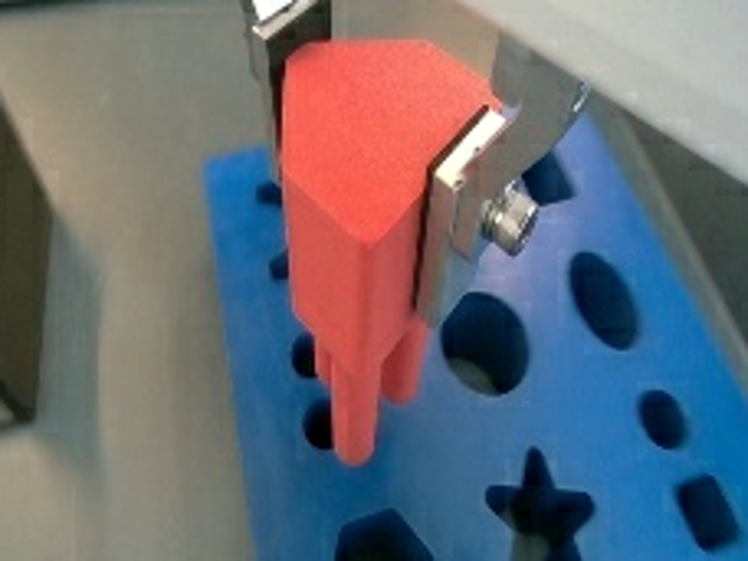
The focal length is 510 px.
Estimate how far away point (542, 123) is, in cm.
9.5
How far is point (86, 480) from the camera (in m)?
0.262
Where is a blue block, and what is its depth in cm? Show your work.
Pixel: (588, 477)
Opposite edges: (245, 458), (739, 392)
Apparent size = sqrt((739 - 245)^2 + (458 - 392)^2) = 498 px
Actual size ≈ 22.9 cm
Depth = focal length * actual size / apparent size = 510 * 22.9 / 498 = 23.5 cm
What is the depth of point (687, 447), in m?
0.226
